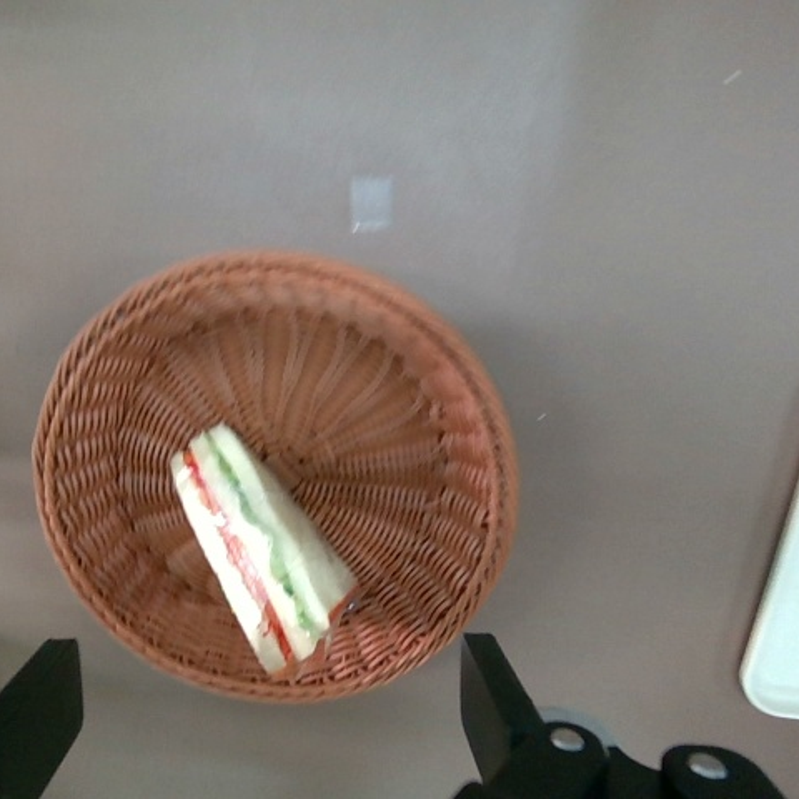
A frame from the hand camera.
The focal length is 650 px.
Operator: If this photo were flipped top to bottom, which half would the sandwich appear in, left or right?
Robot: left
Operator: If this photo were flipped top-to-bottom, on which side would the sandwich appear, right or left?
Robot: left
